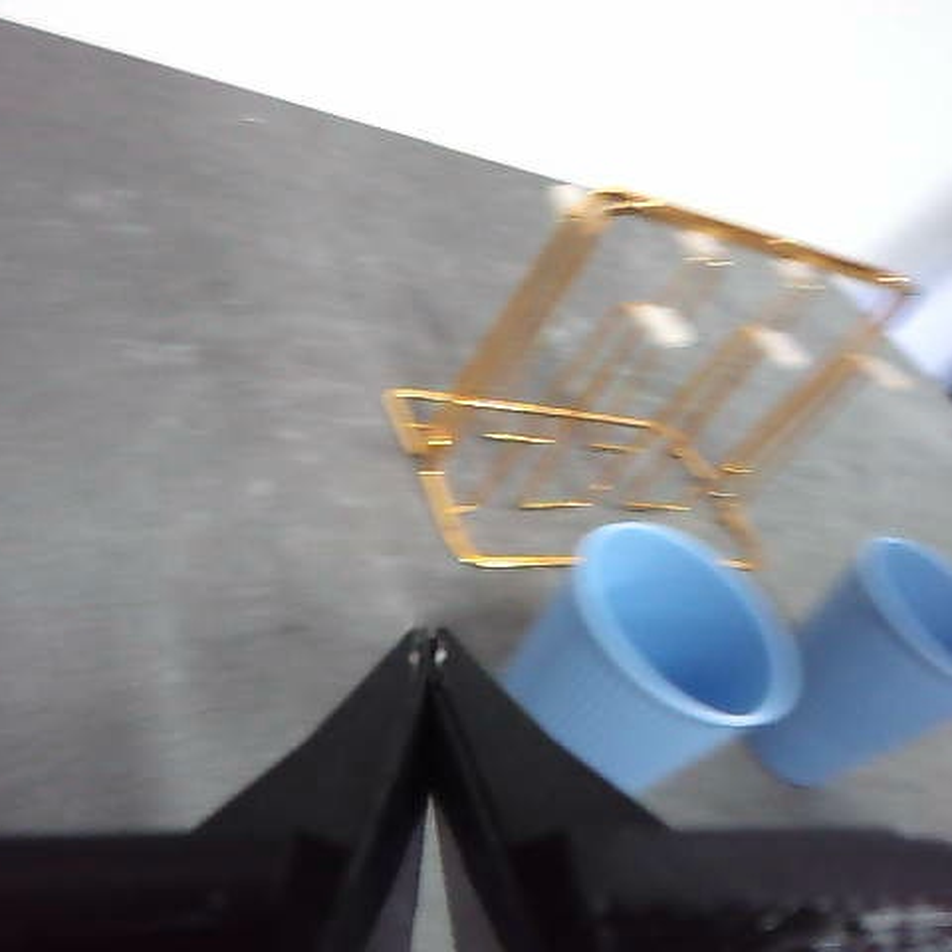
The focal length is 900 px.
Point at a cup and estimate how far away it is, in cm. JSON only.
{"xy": [687, 655], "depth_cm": 34.6}
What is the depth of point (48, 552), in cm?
33.8
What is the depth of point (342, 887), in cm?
7.1
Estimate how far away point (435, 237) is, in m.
0.679
